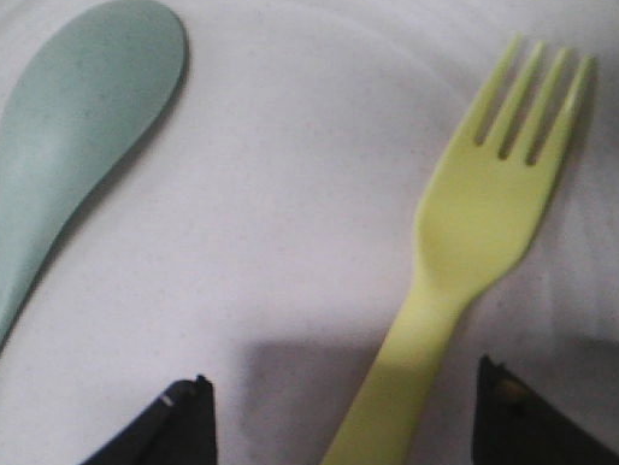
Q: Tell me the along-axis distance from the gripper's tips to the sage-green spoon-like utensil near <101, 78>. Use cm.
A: 4.5 cm
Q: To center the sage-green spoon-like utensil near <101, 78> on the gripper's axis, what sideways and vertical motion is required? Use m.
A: 0.056 m to the left, 0.061 m up
